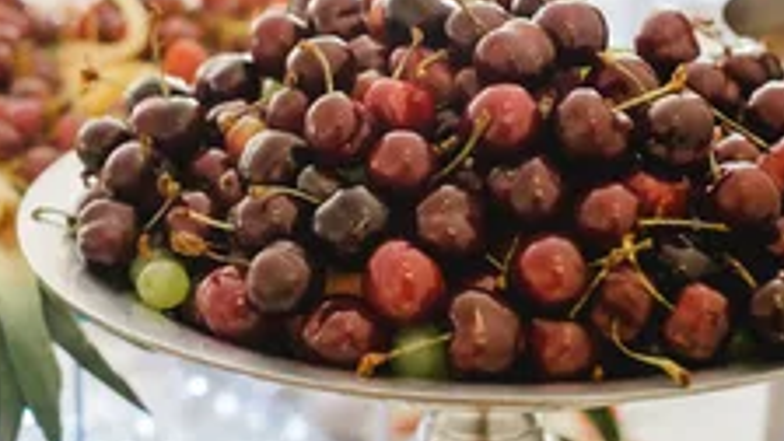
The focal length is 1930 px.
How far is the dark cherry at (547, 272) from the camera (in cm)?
52.7
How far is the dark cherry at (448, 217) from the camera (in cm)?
54.1
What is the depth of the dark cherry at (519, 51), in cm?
56.0
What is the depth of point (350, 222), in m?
0.537
